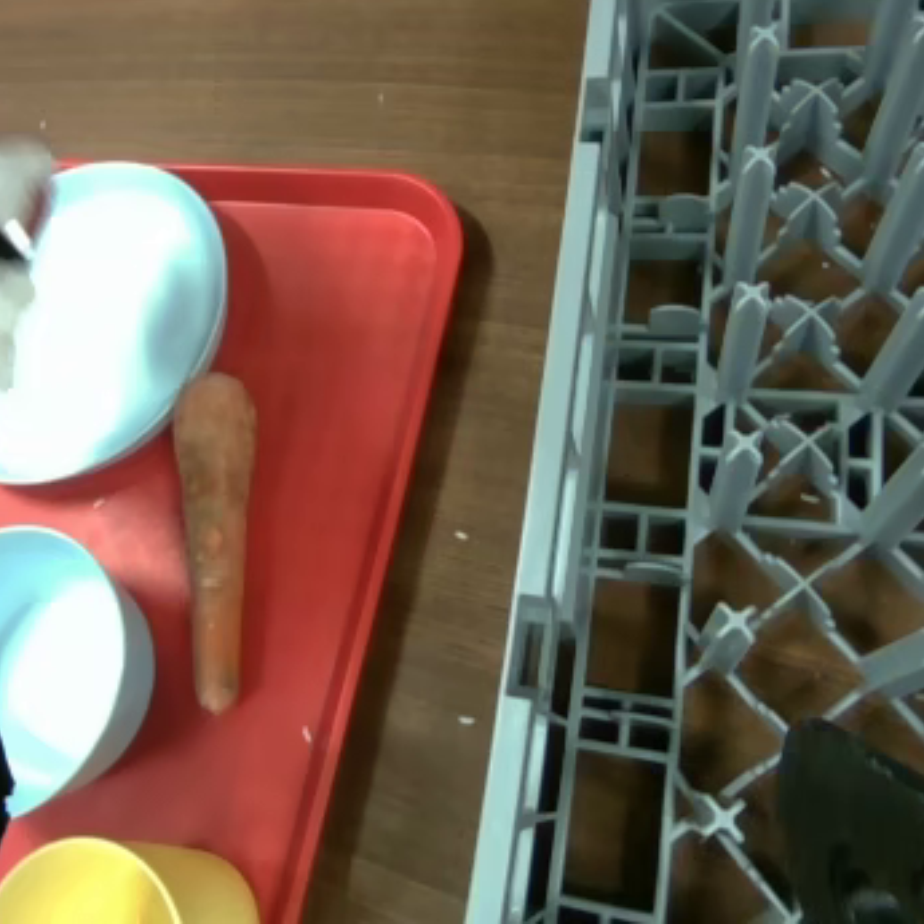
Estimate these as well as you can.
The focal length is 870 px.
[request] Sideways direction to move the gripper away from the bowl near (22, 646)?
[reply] right
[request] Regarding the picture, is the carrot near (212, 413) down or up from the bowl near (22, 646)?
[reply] up
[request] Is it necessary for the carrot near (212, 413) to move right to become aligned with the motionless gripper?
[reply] yes
